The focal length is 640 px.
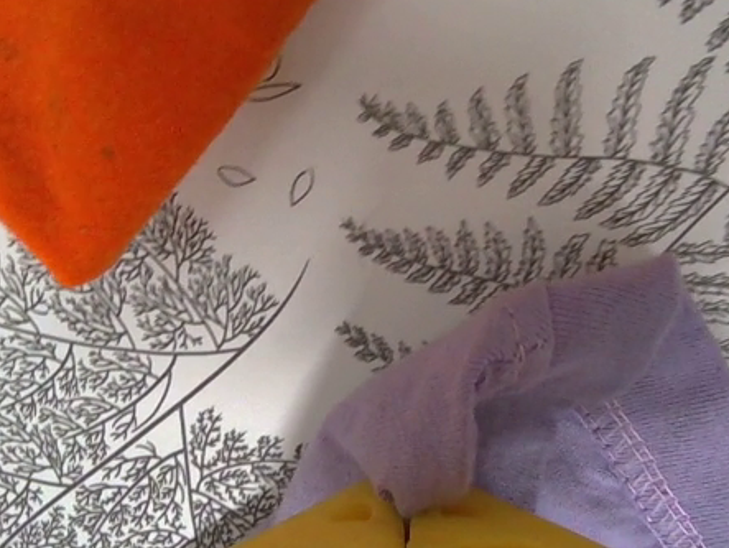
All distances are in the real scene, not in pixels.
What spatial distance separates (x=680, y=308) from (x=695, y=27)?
1.59 inches

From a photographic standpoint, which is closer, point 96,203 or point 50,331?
point 96,203

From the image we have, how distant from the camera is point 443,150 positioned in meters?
0.10

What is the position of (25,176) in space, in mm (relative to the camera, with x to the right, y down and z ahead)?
(-51, -15, 99)

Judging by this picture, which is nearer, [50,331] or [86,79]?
[86,79]

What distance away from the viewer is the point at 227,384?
0.396ft

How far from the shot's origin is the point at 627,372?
0.310 feet

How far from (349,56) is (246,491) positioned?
0.269 feet

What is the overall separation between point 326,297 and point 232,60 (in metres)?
0.04

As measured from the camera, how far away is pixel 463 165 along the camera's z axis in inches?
3.94

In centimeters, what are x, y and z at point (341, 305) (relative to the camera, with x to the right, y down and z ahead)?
(-0.4, 0.5, 11.1)

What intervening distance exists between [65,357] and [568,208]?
0.10m

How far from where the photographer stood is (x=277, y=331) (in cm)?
11.6

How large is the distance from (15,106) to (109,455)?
71 millimetres

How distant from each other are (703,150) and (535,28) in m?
0.03

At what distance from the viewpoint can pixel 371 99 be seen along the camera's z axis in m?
0.10

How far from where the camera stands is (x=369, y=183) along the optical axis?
105 millimetres

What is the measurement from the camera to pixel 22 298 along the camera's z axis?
13.1 centimetres

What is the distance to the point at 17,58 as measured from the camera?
0.10 m

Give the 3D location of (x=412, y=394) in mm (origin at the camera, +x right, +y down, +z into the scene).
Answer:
(7, 18, 95)

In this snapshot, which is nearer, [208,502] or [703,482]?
[703,482]
